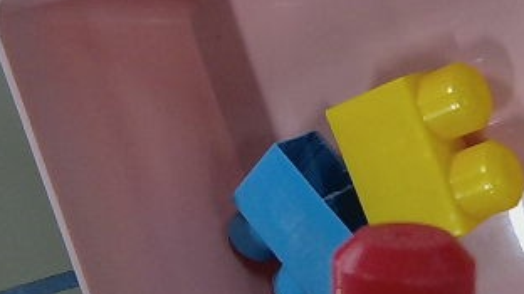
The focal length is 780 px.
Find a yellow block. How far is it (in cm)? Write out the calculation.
Location: (400, 133)
Edge pixels: (396, 79), (461, 234)
Span in pixels = √((461 - 396)² + (234 - 79)²) = 168 px
Real span ≈ 6.2 cm
Distance from the camera = focal length · real span / span in pixels = 780 · 6.2 / 168 = 28.8 cm
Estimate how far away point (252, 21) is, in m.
0.356
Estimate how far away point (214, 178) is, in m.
0.356
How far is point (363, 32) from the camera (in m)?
0.329
